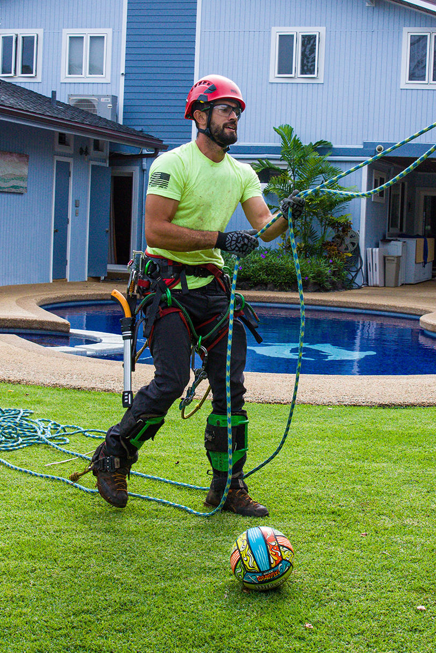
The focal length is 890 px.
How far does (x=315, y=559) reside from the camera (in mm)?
3606

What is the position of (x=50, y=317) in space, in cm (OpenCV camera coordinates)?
(-221, -12, 1193)

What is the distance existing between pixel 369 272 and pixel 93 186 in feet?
21.3

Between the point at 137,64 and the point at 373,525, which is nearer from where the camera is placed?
the point at 373,525

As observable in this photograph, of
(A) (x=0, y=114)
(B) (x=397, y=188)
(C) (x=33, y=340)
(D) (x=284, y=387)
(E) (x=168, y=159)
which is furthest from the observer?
(B) (x=397, y=188)

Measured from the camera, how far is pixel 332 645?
9.52 feet

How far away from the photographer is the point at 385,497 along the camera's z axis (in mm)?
4422

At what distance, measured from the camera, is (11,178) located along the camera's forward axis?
53.5 feet

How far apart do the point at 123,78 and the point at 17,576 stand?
18.7 metres

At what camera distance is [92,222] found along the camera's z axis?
2008cm

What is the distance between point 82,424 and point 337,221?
1385 centimetres

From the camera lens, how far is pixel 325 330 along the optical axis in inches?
546

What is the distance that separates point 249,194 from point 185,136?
16.6m

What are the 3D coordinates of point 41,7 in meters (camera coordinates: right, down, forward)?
(-4.22, -7.63, 21.35)

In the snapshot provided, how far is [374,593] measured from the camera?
3.28 meters

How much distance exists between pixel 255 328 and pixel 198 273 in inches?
21.4

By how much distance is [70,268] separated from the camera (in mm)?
18980

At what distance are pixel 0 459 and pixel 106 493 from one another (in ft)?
3.45

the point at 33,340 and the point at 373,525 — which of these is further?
the point at 33,340

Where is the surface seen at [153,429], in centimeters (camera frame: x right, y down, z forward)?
(-29, 47, 410)

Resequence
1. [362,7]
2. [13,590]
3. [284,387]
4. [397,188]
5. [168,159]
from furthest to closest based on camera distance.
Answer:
[397,188] → [362,7] → [284,387] → [168,159] → [13,590]

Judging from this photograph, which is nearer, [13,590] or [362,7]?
[13,590]

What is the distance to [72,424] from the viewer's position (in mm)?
5892
